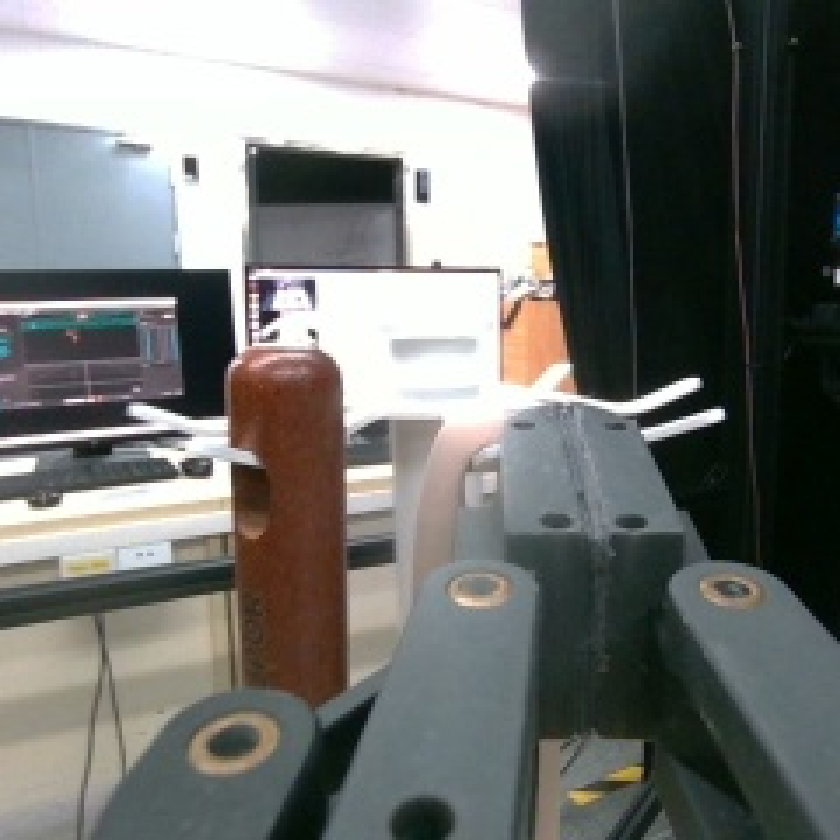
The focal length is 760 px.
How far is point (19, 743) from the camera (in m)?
1.24
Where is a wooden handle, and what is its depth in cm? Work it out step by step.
Location: (281, 376)
Endpoints: (236, 528), (345, 524)
Size in the image = sqrt((345 - 236)**2 + (528 - 524)**2) = 109 px
Actual size ~ 2.9 cm
Depth = focal length * actual size / size in the image = 760 * 2.9 / 109 = 20.2 cm
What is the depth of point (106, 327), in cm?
153.9
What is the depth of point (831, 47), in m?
1.25
